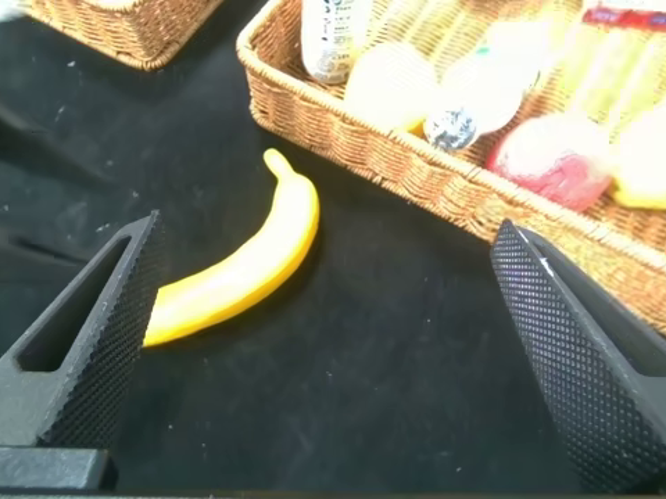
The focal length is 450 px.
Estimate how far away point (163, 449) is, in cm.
28.1
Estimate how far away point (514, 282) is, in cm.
11.7
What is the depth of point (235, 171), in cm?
35.5
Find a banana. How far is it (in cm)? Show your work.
Pixel: (250, 264)
Edge pixels: (183, 337), (306, 178)
Span in pixels = sqrt((306 - 183)^2 + (337 - 178)^2) = 201 px
True span: about 13.9 cm
Distance from the camera = focal length * true span / span in pixels = 450 * 13.9 / 201 = 31.1 cm
